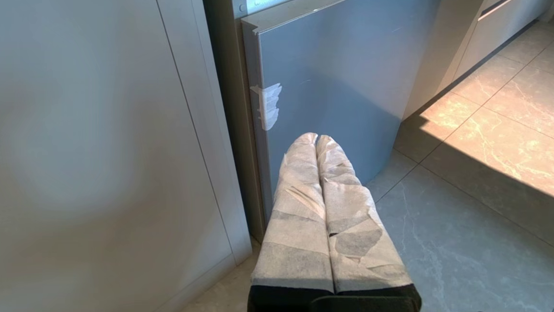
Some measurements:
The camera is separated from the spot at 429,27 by 82.4 centimeters.
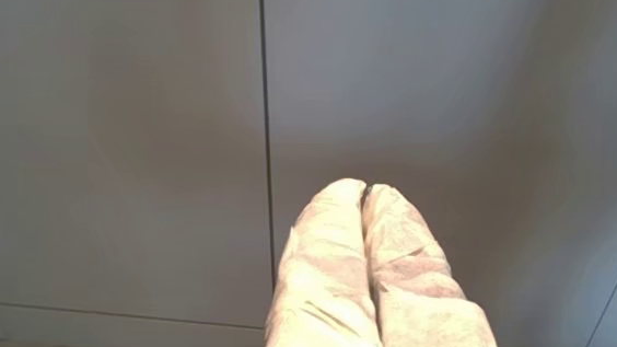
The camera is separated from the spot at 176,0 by 71.9 centimeters.
